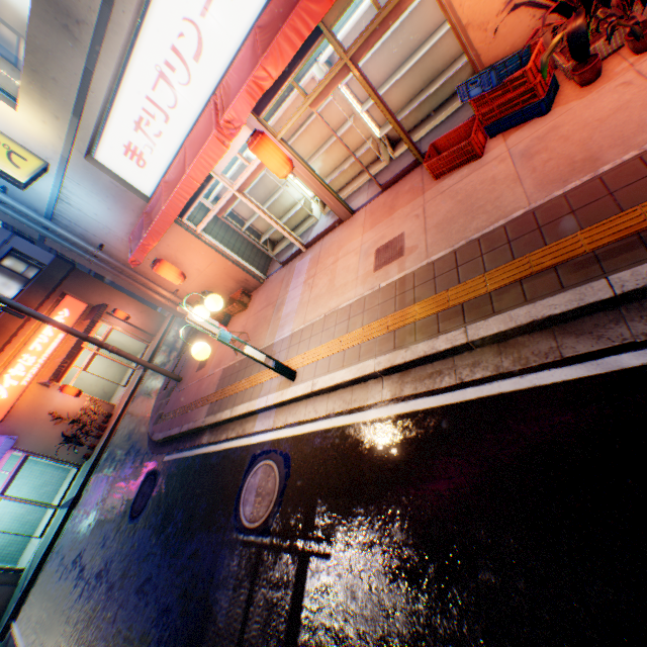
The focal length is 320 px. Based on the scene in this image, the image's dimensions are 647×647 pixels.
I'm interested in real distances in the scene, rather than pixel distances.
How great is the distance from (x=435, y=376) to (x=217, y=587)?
4.71 m

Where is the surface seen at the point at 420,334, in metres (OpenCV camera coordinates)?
(1.32, 0.14, 4.42)

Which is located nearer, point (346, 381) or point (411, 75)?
point (346, 381)

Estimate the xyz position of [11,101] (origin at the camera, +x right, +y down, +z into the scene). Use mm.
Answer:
(-6861, -4882, 7117)

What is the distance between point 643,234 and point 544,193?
4.50ft

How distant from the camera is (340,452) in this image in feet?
15.3

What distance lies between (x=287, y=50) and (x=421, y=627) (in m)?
7.14

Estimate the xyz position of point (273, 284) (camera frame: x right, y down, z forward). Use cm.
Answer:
(-151, -118, 977)

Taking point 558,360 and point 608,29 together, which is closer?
point 558,360

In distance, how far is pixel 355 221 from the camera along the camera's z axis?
25.7 ft

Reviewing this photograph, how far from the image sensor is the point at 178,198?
7.14 meters

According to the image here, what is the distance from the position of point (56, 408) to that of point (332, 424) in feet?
59.4

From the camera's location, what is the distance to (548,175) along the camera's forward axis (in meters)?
4.22

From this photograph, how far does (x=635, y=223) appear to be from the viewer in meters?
3.12

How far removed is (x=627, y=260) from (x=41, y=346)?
2237 cm

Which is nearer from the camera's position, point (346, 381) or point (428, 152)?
point (346, 381)

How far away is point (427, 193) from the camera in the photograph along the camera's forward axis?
614cm

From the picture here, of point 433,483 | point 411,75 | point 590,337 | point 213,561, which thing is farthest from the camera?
point 411,75

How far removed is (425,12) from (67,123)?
7865 millimetres

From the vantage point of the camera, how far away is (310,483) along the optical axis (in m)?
4.75

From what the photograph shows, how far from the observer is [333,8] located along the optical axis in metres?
5.18

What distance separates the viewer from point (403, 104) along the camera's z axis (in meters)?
7.54

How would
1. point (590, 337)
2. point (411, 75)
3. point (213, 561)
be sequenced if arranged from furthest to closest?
point (411, 75), point (213, 561), point (590, 337)
